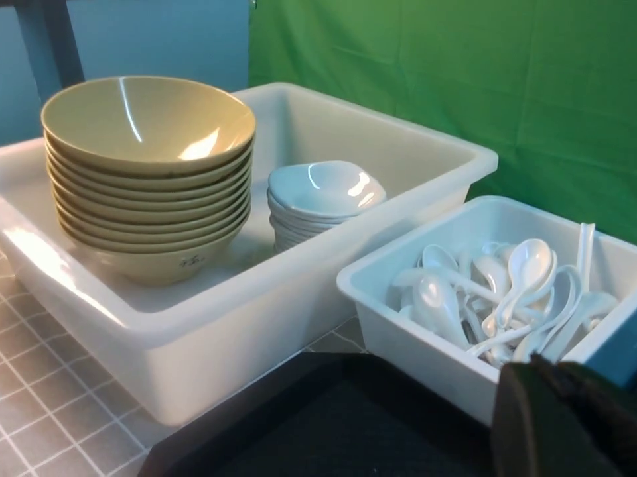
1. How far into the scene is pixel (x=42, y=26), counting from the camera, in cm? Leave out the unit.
114.2
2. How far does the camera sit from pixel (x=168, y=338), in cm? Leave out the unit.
44.7
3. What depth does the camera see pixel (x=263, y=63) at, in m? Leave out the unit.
1.014
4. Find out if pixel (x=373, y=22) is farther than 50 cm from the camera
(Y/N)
Y
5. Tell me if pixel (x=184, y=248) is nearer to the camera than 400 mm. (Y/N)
N
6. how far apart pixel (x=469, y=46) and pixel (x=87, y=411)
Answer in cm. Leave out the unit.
58.2
